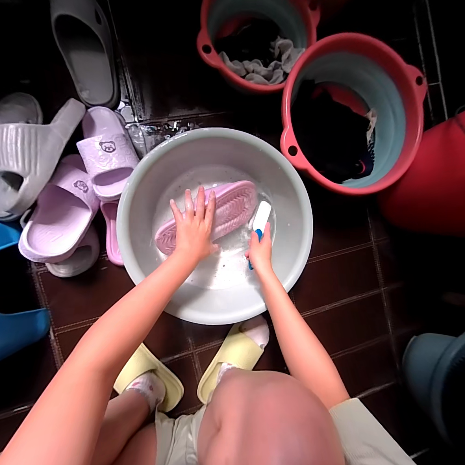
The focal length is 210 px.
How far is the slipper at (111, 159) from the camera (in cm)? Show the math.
Opposite edges: (87, 109), (120, 195)
Physical size parallel to the image plane ≈ 19.5 cm
Size in pixels = sqrt((120 - 87)^2 + (195 - 109)^2) = 92 px
Distance from the camera = focal length * physical size / size in pixels = 210 * 19.5 / 92 = 44.5 cm
